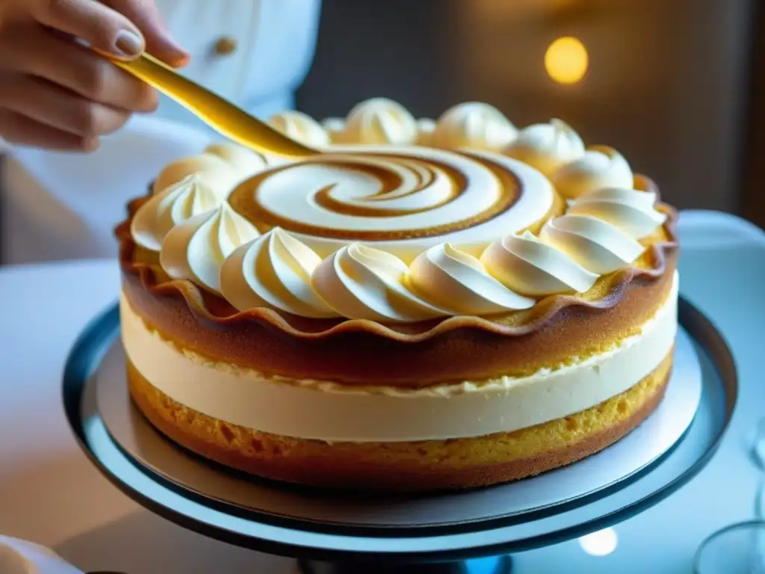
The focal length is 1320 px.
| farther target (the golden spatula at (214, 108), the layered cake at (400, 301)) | golden spatula |
